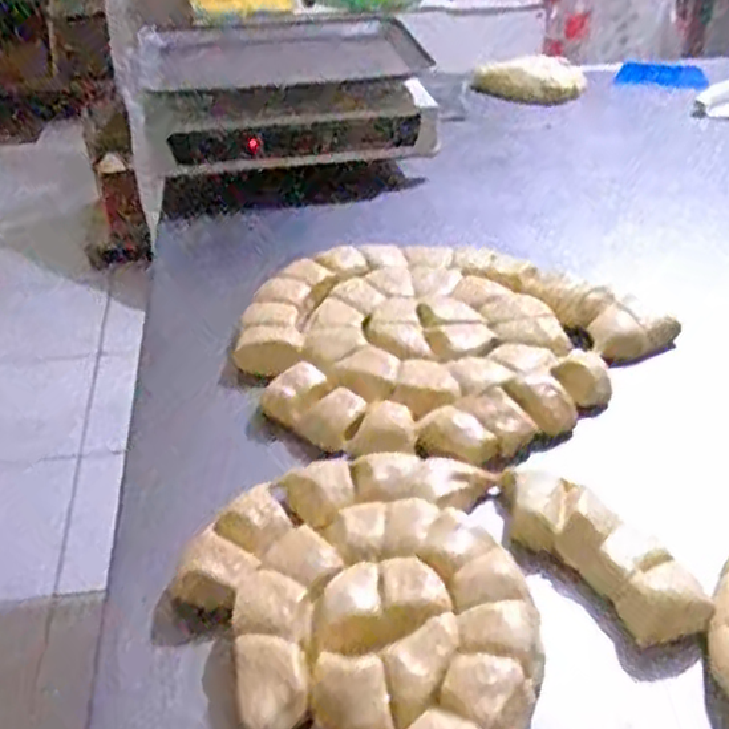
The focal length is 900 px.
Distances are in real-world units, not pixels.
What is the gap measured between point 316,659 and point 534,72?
1.047 meters

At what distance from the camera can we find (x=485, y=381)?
665mm

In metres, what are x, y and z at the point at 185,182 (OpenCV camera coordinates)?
(-0.189, -0.192, 0.947)

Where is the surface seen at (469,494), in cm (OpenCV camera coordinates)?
(6.8, 8.5, 58.8)

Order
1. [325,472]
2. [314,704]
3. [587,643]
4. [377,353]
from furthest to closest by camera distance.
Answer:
1. [377,353]
2. [325,472]
3. [587,643]
4. [314,704]

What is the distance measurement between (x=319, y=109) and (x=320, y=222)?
0.122 metres

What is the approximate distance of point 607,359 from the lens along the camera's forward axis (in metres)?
0.728

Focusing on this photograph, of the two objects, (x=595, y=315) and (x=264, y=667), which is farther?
(x=595, y=315)

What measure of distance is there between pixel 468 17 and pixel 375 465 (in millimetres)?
2152

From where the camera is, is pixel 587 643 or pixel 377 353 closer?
pixel 587 643

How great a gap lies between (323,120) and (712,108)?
1.857 ft

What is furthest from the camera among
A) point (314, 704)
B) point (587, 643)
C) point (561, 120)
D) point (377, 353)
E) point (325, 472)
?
point (561, 120)

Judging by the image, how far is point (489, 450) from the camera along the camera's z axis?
0.627 meters

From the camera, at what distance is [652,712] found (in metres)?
0.468

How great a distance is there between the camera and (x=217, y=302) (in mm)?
1011

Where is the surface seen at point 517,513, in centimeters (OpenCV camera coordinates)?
(9.5, 9.2, 56.4)

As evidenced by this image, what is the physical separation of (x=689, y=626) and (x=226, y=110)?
683mm

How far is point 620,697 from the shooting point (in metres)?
0.474

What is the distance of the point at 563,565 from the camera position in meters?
0.549

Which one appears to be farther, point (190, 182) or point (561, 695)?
point (190, 182)

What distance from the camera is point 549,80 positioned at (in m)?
1.291

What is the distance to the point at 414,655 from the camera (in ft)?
1.522

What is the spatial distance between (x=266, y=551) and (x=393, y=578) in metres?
0.076
